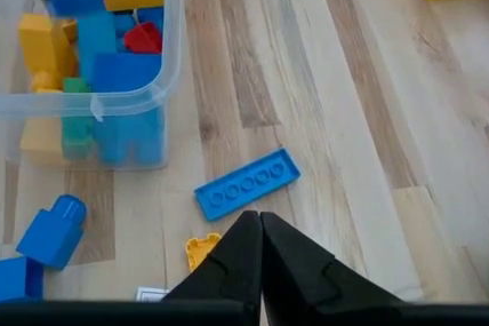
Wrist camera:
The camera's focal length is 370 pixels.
Between saying the yellow block at pixel (x=48, y=52) is on the photo's right and saying it is on the photo's left, which is the mistake, the first or the second?
Options: the first | the second
the first
Using the usual image convention with the origin at the top-left corner, which has a smaller row index: the small blue plastic building block at pixel (x=269, y=173) or the yellow block at pixel (x=48, y=52)?
Options: the yellow block | the small blue plastic building block
the yellow block
Is it untrue that the small blue plastic building block at pixel (x=269, y=173) is not left of the yellow block at pixel (x=48, y=52)?
Options: no | yes
no
